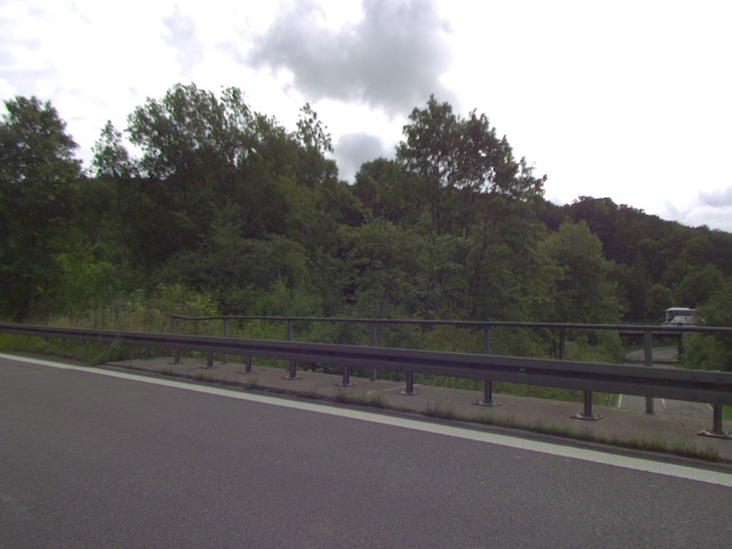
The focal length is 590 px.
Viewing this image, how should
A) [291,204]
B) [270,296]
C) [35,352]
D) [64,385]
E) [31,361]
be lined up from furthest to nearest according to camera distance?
[291,204] → [270,296] → [35,352] → [31,361] → [64,385]

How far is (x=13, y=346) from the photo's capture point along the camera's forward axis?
18054 millimetres

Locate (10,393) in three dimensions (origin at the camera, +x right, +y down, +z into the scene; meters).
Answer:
(-6.03, 1.97, 10.28)

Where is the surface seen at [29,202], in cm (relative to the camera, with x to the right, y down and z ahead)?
(-1684, -348, 3050)

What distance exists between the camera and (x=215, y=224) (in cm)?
3338

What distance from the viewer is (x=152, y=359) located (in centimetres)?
1427

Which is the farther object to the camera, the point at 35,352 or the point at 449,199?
the point at 449,199

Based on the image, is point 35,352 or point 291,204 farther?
point 291,204

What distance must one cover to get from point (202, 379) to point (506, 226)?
3012cm

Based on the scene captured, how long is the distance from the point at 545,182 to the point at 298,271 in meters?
18.4

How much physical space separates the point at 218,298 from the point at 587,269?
34.5 meters

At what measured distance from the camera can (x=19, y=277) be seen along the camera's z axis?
1213 inches

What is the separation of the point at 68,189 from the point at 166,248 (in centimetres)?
658

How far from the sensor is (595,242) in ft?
162

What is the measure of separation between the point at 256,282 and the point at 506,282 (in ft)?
49.6

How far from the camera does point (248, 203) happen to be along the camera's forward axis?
37718mm

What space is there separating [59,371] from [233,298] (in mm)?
13029

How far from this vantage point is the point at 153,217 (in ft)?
129

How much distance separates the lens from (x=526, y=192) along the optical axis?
38.6 m

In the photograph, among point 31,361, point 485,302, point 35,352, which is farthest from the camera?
point 485,302

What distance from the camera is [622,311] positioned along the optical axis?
5025 cm

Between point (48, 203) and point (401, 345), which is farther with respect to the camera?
point (48, 203)

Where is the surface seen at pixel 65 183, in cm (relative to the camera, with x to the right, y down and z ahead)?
(-1559, -458, 3151)
